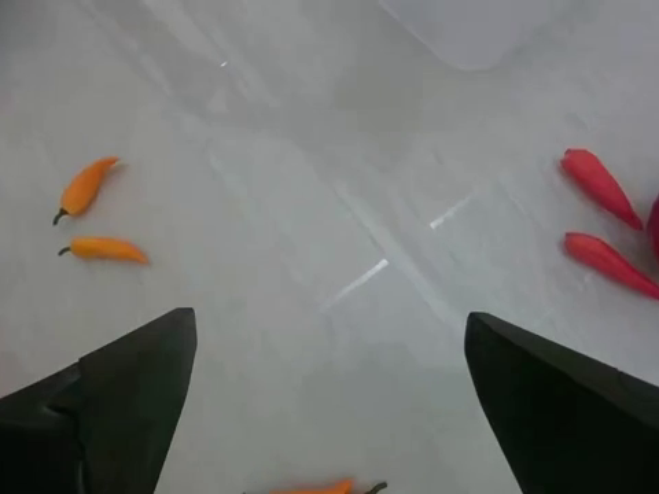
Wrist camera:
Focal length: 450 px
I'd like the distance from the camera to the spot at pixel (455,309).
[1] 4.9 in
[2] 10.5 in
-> 2
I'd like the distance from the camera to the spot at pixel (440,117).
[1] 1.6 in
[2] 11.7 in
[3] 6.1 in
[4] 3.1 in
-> 2
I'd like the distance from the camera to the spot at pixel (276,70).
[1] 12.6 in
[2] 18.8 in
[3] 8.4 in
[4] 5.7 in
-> 1
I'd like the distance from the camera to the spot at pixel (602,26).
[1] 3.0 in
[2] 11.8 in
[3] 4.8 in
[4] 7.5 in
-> 2
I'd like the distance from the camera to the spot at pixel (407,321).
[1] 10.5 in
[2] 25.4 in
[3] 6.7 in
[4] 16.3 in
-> 1
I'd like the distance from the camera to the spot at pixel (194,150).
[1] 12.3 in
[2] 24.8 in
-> 1
